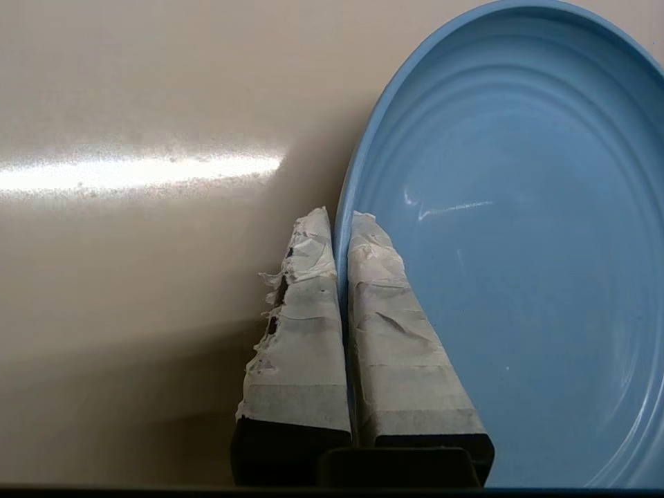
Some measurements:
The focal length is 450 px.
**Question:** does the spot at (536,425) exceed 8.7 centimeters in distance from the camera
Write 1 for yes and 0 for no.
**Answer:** 1

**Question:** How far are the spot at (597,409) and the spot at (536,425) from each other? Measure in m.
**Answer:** Around 0.033 meters, point to point.

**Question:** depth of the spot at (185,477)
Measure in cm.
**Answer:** Maybe 15.3 centimeters.

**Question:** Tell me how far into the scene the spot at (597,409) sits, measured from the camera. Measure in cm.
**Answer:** The depth is 19.2 centimeters.

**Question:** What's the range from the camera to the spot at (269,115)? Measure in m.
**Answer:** Somewhere near 0.172 meters.

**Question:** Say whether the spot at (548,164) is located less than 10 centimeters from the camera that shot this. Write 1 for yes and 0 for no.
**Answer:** 0

